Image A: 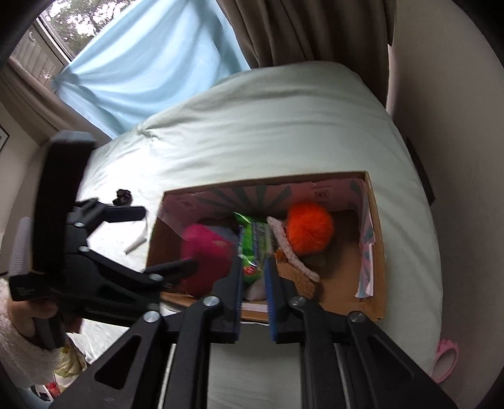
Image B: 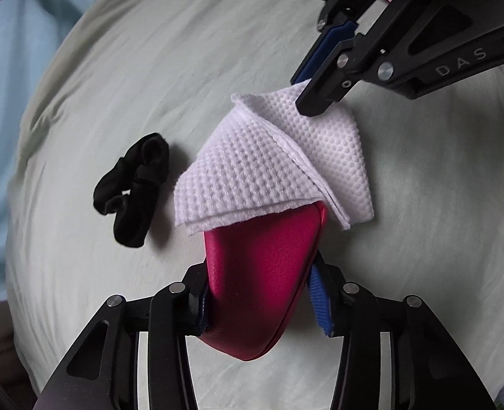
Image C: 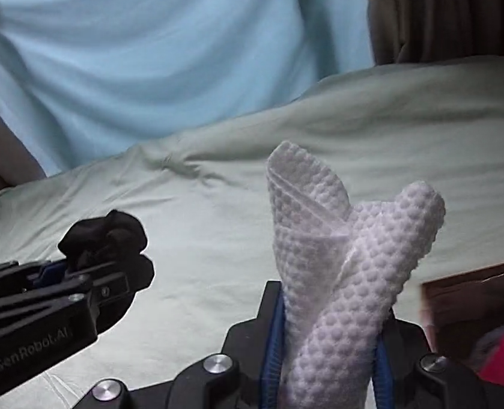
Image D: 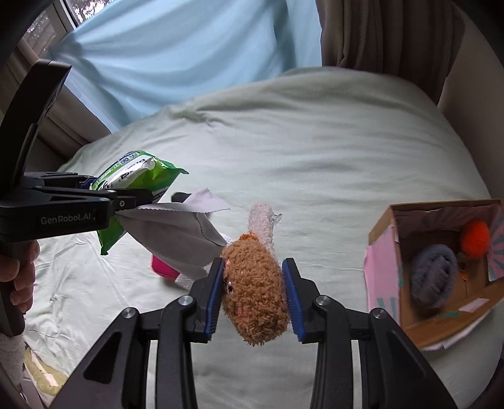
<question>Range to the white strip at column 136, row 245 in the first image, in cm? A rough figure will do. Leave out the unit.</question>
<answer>41</answer>
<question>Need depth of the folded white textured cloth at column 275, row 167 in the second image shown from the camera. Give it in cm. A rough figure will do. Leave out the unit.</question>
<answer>10</answer>
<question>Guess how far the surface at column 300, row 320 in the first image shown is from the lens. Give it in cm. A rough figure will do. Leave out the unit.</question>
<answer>7</answer>
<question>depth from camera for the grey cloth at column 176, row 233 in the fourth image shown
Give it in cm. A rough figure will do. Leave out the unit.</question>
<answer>15</answer>
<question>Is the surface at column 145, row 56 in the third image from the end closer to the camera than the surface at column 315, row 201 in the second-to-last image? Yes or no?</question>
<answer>No</answer>
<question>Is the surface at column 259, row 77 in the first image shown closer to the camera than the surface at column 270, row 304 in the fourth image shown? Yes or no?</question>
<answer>No</answer>
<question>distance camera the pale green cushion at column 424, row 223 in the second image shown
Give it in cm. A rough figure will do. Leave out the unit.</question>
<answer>12</answer>
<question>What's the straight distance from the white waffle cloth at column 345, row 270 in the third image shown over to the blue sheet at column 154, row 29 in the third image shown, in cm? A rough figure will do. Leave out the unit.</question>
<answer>92</answer>
